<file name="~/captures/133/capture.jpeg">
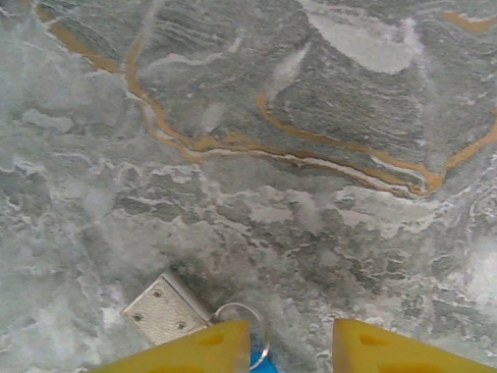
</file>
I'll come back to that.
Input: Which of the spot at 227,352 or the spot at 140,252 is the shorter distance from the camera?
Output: the spot at 227,352
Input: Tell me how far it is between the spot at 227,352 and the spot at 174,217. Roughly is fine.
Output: 4 centimeters
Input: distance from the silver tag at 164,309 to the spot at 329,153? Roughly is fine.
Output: 6 centimeters
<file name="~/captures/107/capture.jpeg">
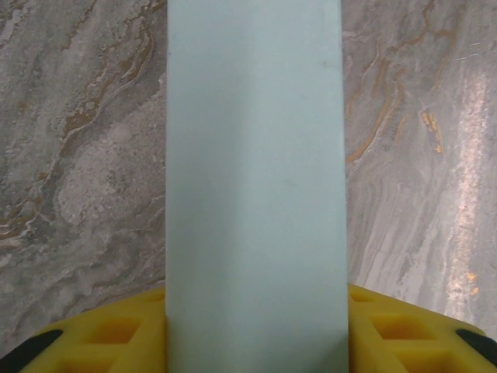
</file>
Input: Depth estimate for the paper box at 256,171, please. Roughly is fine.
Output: 7 centimeters
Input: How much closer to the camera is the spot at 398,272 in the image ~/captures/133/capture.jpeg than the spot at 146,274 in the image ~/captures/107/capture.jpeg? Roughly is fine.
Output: 8 centimeters
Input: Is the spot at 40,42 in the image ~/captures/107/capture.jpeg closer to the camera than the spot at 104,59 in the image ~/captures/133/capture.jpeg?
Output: no
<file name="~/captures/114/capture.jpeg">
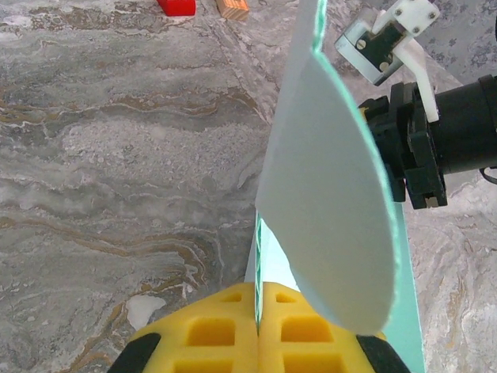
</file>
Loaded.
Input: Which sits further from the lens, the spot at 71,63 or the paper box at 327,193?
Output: the spot at 71,63
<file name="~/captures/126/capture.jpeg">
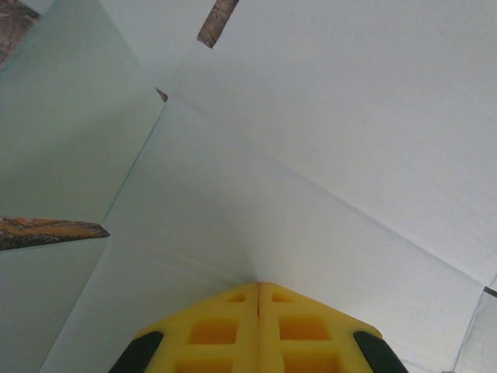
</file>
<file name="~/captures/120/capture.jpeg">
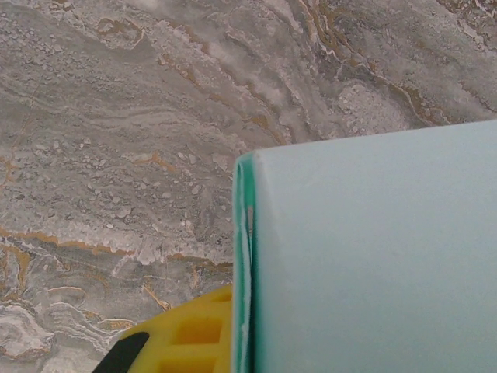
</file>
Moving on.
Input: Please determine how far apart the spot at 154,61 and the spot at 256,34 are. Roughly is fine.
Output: 6 centimeters
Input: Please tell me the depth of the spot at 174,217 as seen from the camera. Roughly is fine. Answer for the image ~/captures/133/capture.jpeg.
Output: 11 centimeters
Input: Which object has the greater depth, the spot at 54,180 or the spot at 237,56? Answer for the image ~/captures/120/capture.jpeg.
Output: the spot at 237,56
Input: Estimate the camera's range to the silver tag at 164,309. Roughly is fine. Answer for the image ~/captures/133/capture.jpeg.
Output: 11 centimeters
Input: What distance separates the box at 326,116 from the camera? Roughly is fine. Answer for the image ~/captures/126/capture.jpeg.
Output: 10 centimeters
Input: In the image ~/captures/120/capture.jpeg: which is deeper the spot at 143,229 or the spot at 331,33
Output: the spot at 331,33
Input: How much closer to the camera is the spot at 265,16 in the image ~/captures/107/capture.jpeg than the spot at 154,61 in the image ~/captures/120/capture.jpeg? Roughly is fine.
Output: 9 centimeters
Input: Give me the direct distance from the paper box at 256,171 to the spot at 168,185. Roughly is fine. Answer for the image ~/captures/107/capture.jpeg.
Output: 2 centimeters
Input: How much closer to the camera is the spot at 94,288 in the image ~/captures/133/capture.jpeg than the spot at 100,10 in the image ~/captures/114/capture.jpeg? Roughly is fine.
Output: 16 centimeters
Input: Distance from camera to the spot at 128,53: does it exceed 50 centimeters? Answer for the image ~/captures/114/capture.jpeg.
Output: no
